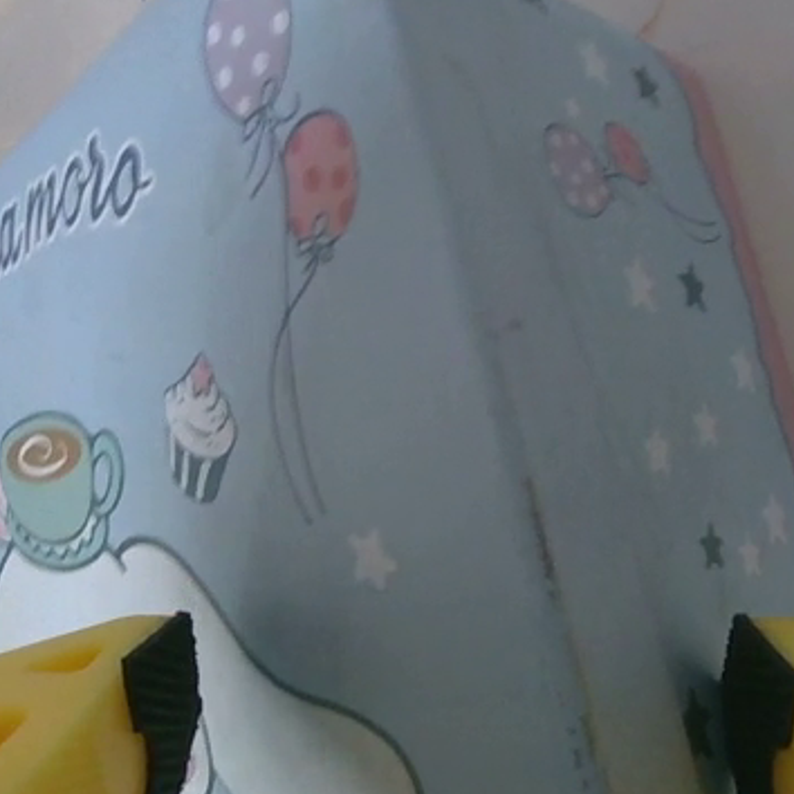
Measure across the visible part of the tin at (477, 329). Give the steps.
Physical size ≈ 11.3 cm
Opposite edges: (205, 717), (668, 59)
Apparent size = √((668 − 205)² + (717 − 59)²) = 805 px
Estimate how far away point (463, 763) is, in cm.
8.2
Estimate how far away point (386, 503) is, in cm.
8.8
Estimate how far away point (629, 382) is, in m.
0.10
